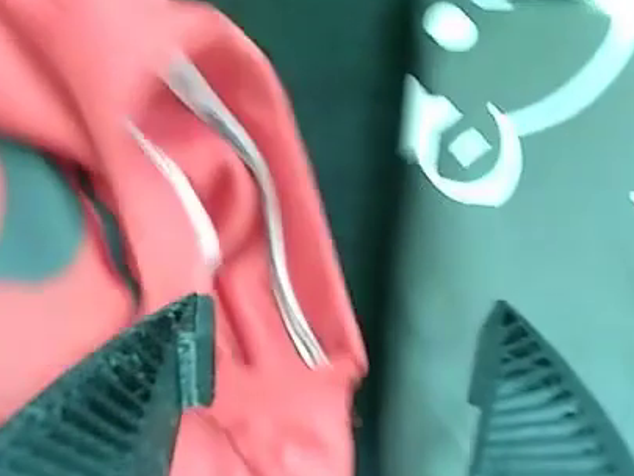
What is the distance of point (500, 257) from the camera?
0.203 metres

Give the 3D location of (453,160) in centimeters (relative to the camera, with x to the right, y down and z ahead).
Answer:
(3.7, -2.1, 19.8)

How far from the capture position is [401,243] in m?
0.210

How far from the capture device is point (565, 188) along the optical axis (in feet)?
0.673

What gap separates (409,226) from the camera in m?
0.206

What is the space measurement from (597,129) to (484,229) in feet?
0.139

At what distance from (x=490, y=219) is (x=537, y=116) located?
3.1 centimetres

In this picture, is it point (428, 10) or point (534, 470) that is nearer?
point (534, 470)

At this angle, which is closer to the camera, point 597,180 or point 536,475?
point 536,475

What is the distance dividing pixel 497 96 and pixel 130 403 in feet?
0.452

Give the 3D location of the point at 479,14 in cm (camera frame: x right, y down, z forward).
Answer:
(4.5, -6.1, 19.7)

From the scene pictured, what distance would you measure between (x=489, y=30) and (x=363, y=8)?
0.134 feet

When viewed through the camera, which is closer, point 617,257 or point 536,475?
point 536,475

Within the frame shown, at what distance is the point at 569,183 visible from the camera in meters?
0.205

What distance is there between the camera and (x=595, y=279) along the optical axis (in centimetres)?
21.1

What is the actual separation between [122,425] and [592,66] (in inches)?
6.49

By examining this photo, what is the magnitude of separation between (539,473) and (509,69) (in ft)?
0.433

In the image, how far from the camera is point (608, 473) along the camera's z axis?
0.093m

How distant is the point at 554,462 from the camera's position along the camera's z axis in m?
0.094

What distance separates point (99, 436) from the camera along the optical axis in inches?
3.74

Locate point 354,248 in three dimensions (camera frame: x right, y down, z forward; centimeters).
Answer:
(1.2, 0.3, 22.6)
